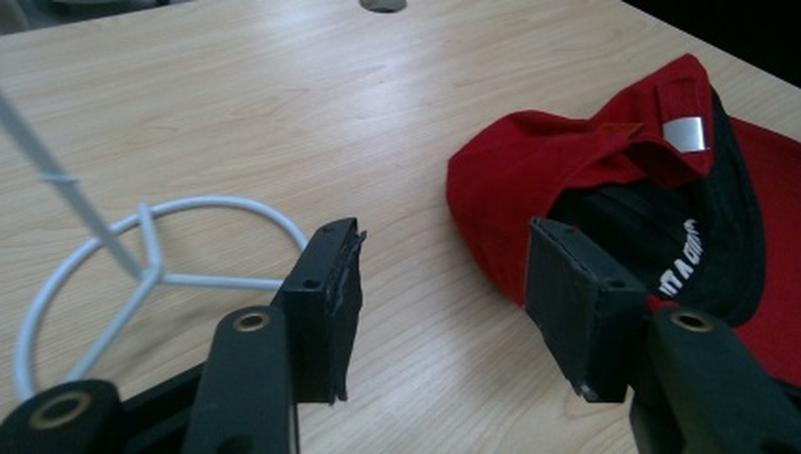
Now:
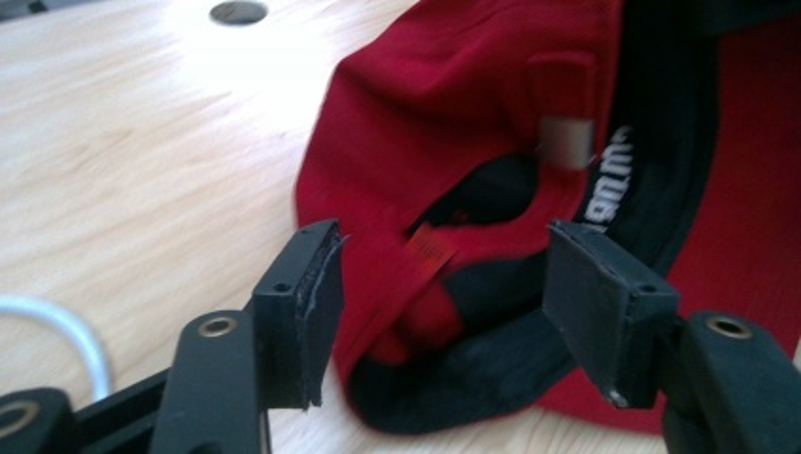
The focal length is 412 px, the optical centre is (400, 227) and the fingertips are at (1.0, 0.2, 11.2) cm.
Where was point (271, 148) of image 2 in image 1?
[422, 113]
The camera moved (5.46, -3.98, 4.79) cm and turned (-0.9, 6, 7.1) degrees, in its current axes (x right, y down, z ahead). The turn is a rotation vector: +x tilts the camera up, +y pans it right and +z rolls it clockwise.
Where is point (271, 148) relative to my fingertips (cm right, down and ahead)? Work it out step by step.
Match in image 1: (422, 113)
Lens distortion: small
With the camera's turn undone = (422, 113) rotated by (0.9, -6, -7.1) degrees = (364, 107)
Disparity in x = 364 - 271 = 93 px
Pixels from centre = 364 - 400 = -36 px
Depth = (focal length * move right - pixels from centre * move ahead) / disparity = (412 * 5.46 - (-36) * 4.79) / 93 = (2249.52 - (-172.44)) / 93 = 2421.96 / 93 = 26.0 cm
Right of the camera = (x - centre x) * depth / focal length = (271 - 400) * 26.0 / 412 = -8.1 cm
Down from the camera = (y - centre y) * depth / focal length = (148 - 227) * 26.0 / 412 = -5.0 cm
From the fingertips = (right, down, depth) - fingertips = (-8.1, -5.0, 26.0) - (1.0, 0.2, 11.2) = (-9.1, -5.2, 14.8) cm
Between the fingers? no
